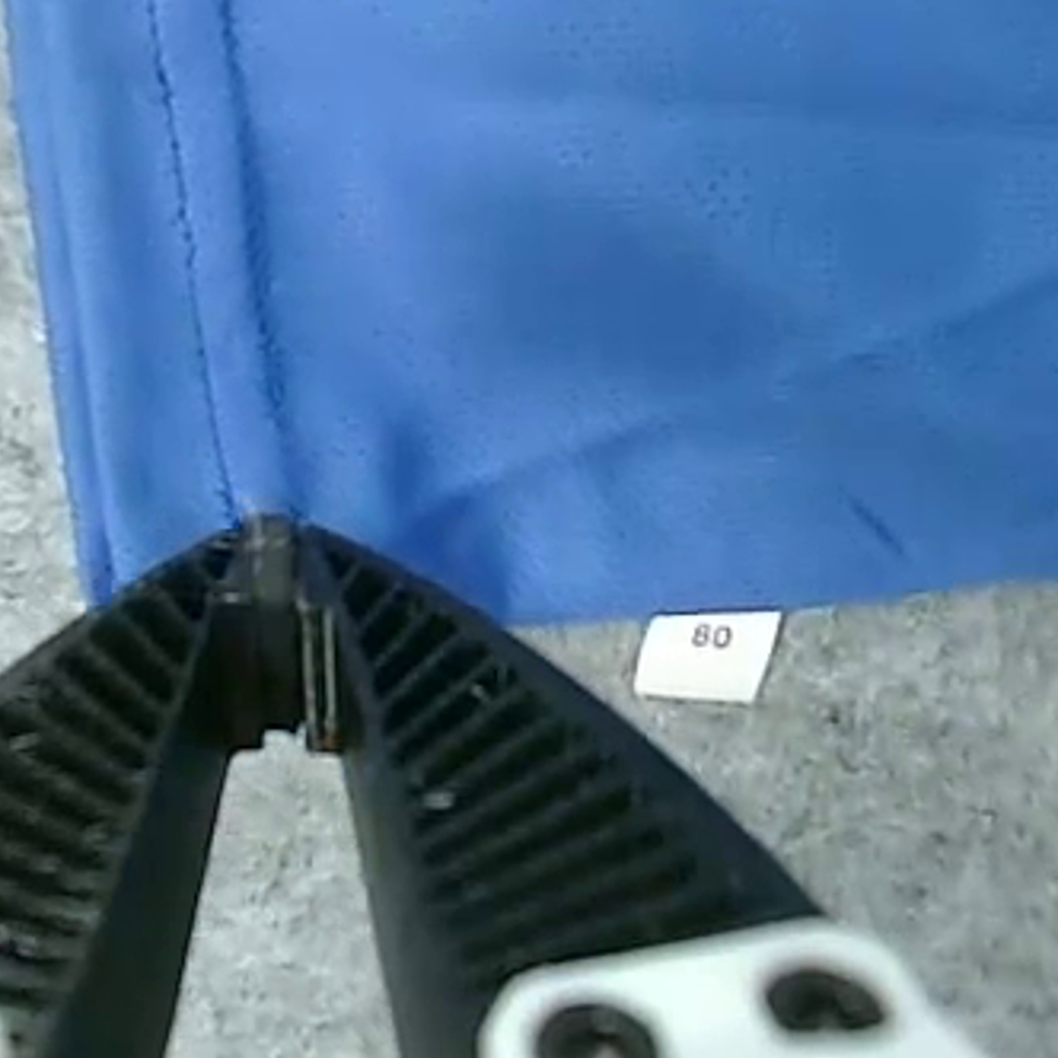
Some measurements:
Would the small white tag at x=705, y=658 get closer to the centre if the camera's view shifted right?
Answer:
Yes.
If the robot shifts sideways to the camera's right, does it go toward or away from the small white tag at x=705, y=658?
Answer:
Toward.
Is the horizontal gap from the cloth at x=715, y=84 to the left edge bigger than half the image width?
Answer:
Yes.
